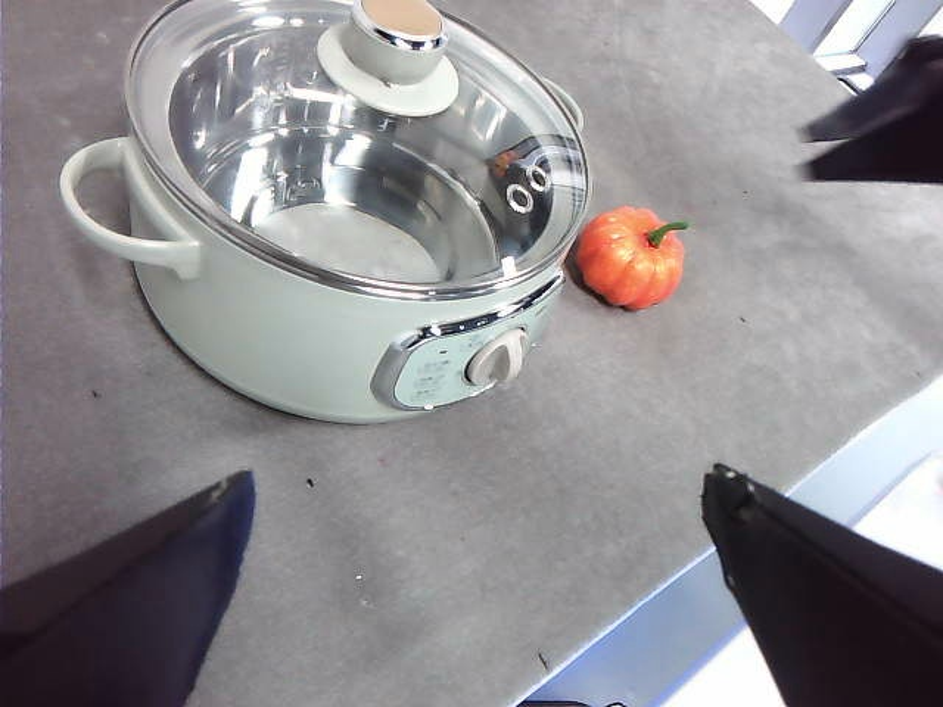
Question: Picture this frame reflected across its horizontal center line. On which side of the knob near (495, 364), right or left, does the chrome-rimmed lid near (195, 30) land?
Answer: left

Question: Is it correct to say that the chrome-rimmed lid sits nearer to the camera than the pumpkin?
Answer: yes

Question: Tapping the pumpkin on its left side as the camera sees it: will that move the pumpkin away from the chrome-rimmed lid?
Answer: yes

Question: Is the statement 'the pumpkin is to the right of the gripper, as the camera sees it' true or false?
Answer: true

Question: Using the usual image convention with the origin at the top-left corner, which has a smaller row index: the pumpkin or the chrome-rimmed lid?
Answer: the chrome-rimmed lid

